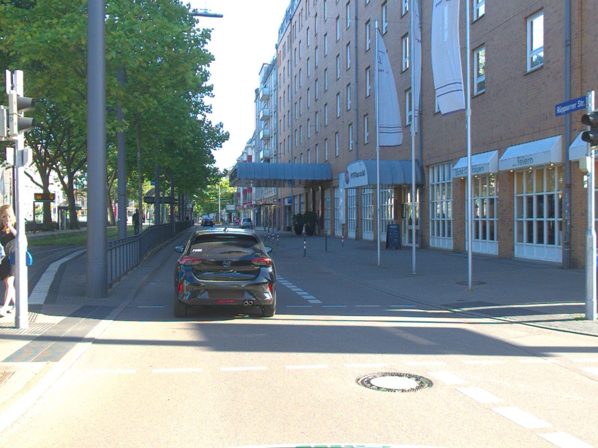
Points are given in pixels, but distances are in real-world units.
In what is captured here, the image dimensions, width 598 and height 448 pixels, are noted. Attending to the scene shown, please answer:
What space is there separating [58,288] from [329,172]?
119 feet

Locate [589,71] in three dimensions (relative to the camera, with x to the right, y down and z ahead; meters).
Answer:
(8.14, -4.09, 16.72)

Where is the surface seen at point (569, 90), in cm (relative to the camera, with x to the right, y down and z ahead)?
(782, -368, 1724)

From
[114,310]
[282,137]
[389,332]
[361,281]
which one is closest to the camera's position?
[389,332]

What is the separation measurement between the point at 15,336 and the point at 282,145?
70.0 m

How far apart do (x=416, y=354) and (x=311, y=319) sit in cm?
281

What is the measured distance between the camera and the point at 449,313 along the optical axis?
10968mm

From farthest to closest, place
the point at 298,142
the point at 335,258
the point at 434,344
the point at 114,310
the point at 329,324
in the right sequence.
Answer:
the point at 298,142 → the point at 335,258 → the point at 114,310 → the point at 329,324 → the point at 434,344

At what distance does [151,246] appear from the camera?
23.9m

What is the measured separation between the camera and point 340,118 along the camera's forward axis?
45.1 metres

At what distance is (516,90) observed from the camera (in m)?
20.3

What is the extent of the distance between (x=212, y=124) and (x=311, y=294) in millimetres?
27092

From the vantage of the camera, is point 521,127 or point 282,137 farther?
point 282,137

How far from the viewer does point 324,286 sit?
14622 millimetres

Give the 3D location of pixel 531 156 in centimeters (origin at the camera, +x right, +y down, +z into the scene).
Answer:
(730, -203, 1877)

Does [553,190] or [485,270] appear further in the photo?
[553,190]

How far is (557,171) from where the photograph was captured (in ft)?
60.8

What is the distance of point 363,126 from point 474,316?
1160 inches

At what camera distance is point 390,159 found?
2884 centimetres

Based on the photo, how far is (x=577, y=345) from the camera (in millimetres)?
7872

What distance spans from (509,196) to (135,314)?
14943 millimetres

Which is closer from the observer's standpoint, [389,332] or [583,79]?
[389,332]

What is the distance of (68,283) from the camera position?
1326 cm
